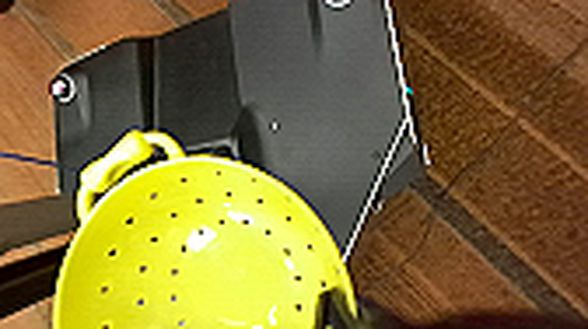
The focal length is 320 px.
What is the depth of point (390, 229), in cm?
68.3
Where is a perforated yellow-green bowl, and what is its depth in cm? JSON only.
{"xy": [229, 267], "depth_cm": 16.1}
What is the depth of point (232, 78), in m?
0.503
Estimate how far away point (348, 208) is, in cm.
39.2
